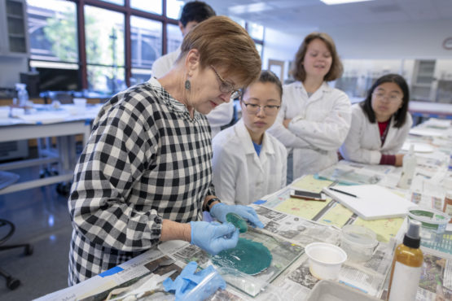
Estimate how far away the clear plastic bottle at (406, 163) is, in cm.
158.1
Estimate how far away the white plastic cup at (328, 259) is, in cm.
77.3
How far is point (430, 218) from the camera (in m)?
1.030
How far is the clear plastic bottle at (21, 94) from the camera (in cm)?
308.0
